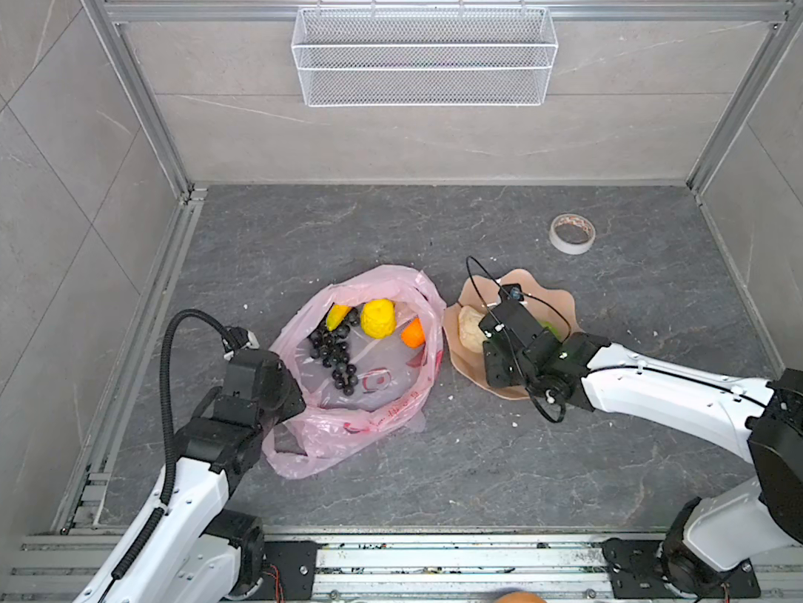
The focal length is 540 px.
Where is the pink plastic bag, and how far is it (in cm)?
(395, 382), 93.0 cm
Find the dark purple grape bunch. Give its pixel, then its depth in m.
(331, 347), 0.937 m
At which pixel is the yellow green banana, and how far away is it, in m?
(337, 314), 0.905 m
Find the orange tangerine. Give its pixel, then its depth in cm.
(413, 335), 93.8 cm
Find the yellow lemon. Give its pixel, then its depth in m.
(378, 318), 0.950 m
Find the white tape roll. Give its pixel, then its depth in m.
(556, 244), 1.109 m
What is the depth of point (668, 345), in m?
0.984
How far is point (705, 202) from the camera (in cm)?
126.8
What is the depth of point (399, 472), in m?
0.841
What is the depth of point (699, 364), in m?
0.959
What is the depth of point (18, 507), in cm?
77.3
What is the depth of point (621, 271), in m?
1.082
